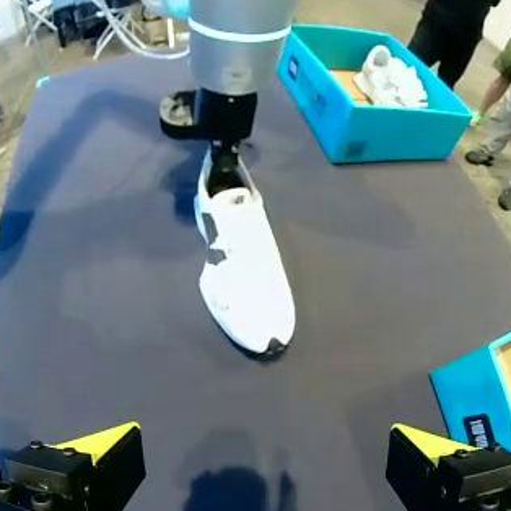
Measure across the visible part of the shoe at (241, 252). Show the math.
Real span: about 10.0 cm
Edge pixels: (203, 264), (275, 242)
Span in the image = sqrt((275 - 203)^2 + (264 - 242)^2) = 75 px
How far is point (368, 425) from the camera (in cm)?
42.5
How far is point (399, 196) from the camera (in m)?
0.588
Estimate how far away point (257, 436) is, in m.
0.408
